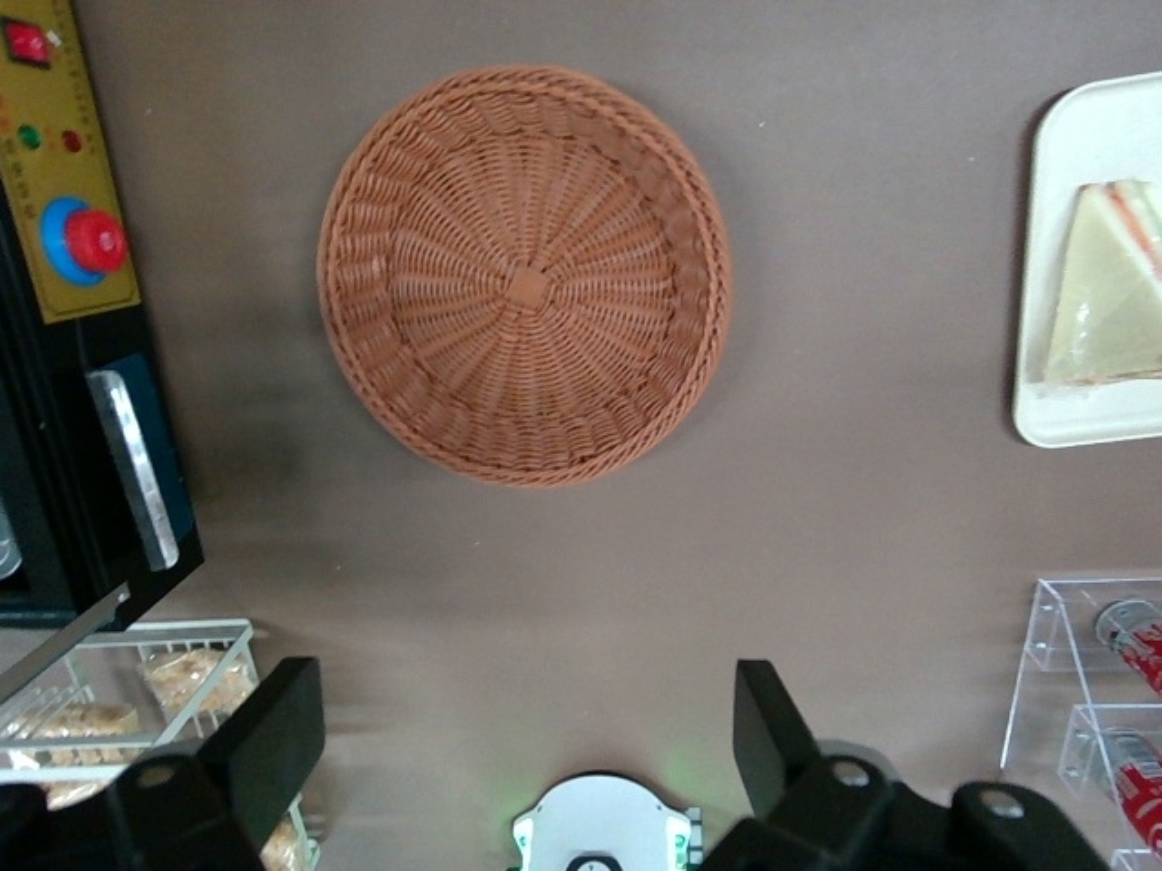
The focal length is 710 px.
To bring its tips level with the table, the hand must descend 420 mm.
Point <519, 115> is 28 mm above the table.
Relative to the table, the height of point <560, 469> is 53 mm.
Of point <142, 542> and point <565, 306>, point <565, 306> is lower.
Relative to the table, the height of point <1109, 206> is 21 mm.
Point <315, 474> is 0 mm above the table.
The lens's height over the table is 552 mm.
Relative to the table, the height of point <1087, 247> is 19 mm.
